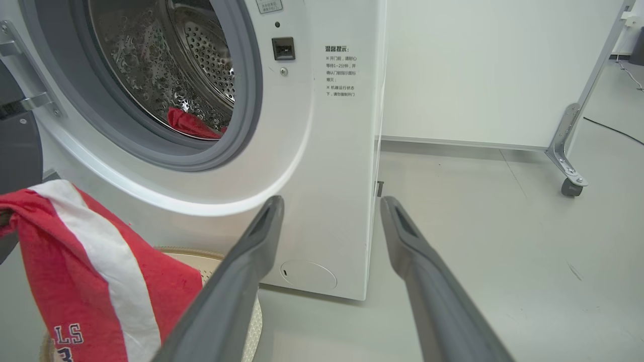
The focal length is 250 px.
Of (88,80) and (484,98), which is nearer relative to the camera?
(88,80)

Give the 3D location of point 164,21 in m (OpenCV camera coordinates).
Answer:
(-0.351, -0.354, 0.539)

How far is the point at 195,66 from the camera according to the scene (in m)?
0.617

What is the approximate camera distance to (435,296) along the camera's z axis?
62mm

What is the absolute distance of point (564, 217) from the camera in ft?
2.038

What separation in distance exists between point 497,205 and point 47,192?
859 mm

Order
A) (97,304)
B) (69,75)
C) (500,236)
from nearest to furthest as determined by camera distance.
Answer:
1. (97,304)
2. (69,75)
3. (500,236)

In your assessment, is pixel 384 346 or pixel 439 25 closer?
pixel 384 346

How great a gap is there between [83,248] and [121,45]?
392 millimetres

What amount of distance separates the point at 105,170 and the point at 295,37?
391 millimetres

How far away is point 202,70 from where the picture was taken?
2.051 feet

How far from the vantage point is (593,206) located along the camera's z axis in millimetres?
644

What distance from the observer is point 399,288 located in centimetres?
49.7

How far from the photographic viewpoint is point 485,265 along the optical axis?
1.744ft

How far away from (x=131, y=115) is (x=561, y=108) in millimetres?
1048

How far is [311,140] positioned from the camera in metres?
0.267

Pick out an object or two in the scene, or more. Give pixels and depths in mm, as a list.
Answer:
- little wheel [571, 187]: 665 mm
- white board [478, 70]: 686 mm
- washing machine [327, 151]: 272 mm

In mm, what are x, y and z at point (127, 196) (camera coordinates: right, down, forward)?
(-327, 28, 409)
